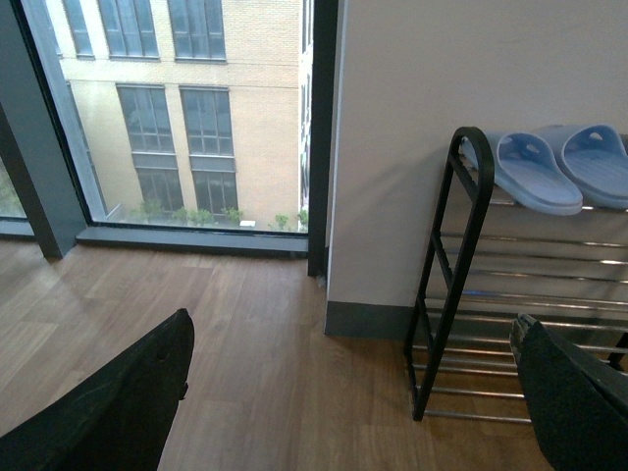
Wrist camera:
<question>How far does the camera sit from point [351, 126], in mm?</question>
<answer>635 mm.</answer>
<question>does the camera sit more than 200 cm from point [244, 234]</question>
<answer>Nope.</answer>
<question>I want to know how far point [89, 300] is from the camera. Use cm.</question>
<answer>102.8 cm.</answer>
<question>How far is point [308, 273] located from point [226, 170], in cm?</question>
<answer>40.5 cm.</answer>
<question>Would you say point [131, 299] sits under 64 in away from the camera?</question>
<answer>Yep.</answer>
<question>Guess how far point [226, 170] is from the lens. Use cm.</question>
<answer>119.9 cm.</answer>
